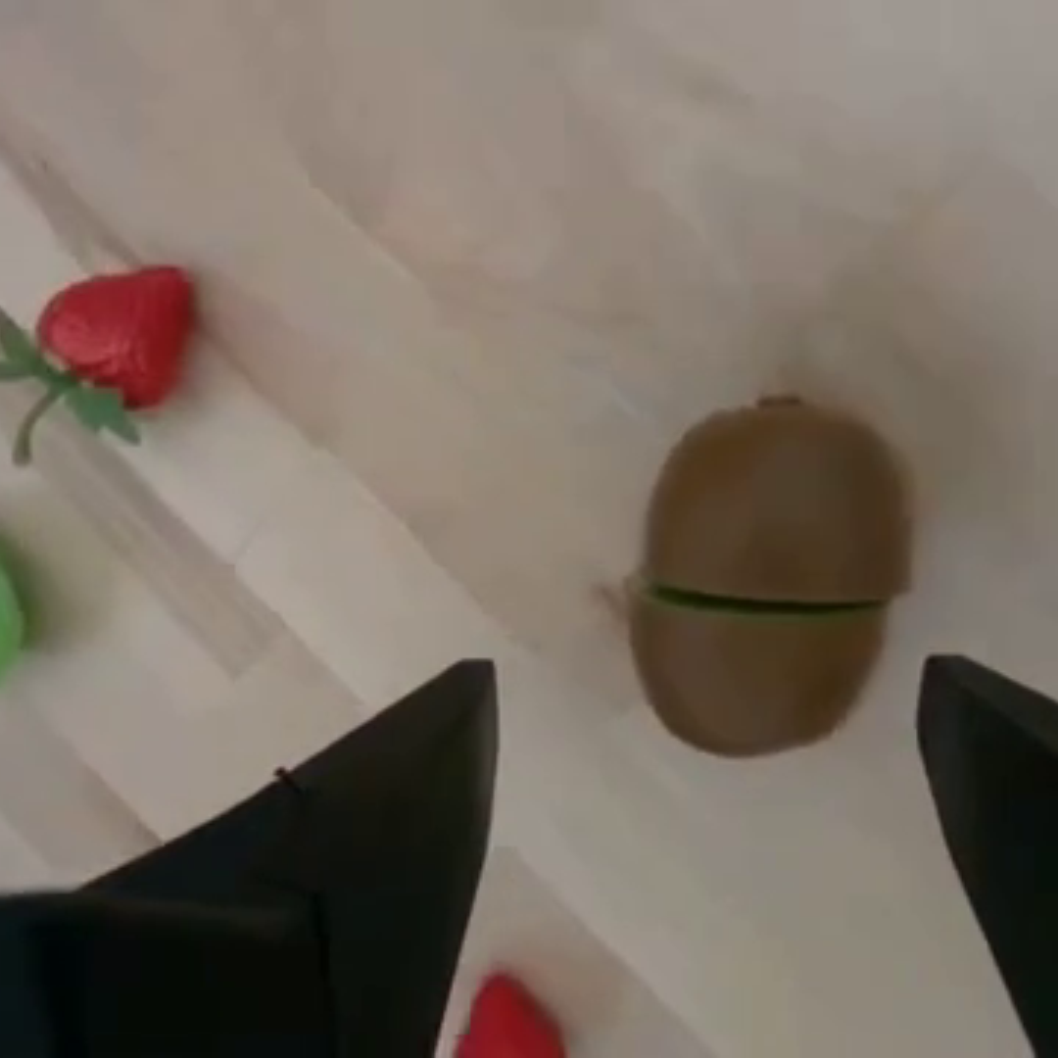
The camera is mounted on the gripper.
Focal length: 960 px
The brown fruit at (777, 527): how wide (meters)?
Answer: Around 0.047 meters.
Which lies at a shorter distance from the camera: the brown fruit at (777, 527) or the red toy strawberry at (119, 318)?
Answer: The brown fruit.
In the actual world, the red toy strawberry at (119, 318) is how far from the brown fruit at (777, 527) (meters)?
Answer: Around 0.154 meters.
